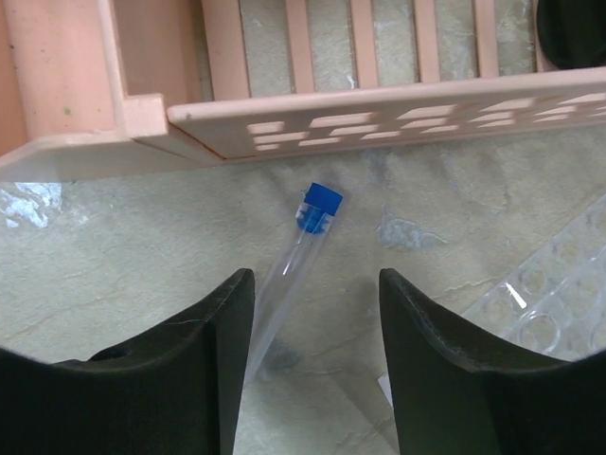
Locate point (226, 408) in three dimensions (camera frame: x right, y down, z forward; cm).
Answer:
(-1.9, 4.5, 10.2)

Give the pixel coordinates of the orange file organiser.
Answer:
[403,109]

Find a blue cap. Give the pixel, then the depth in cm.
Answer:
[322,199], 15.0 cm

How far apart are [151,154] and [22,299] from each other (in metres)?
0.104

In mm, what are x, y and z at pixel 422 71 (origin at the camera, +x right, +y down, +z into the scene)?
(45, -58, 152)

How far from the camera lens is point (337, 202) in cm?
15.1

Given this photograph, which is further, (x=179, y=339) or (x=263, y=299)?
(x=263, y=299)

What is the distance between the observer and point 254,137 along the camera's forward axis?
0.328ft

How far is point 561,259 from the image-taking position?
168 mm

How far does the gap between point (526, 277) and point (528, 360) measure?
0.382 feet

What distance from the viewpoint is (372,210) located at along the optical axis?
0.526 ft

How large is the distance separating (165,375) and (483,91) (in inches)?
2.77

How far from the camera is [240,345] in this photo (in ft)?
0.391

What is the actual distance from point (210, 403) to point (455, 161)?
0.126 metres

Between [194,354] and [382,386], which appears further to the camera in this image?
[382,386]

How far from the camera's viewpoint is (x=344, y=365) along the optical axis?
0.165 metres

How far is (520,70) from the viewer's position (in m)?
0.155

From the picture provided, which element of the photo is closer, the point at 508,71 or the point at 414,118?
the point at 414,118

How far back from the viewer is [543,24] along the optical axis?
5.80 inches
